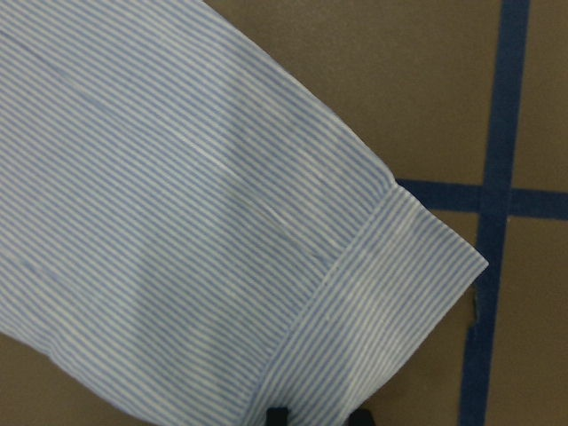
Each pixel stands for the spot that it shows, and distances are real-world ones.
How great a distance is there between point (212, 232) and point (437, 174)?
0.273 ft

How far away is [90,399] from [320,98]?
0.140 m

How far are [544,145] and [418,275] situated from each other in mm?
64

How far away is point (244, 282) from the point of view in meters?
0.149

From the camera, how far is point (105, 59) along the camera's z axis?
14.9cm

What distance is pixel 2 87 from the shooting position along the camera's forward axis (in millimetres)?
151

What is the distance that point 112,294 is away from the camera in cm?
15.0

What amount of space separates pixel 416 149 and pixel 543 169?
0.045m

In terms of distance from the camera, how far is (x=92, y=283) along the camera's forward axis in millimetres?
150

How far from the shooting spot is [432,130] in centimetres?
14.6

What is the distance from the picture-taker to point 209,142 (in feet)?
0.484

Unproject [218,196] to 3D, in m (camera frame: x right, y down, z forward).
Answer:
(-0.024, -0.005, 0.147)

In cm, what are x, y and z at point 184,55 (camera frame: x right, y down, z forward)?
(-3.6, -5.6, 14.7)

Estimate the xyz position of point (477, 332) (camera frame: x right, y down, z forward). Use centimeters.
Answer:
(6.9, 4.3, 14.7)

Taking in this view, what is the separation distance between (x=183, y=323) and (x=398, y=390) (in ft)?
0.268

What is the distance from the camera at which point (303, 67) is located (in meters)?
0.147

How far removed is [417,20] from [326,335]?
0.116 metres

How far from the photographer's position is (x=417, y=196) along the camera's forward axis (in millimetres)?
145
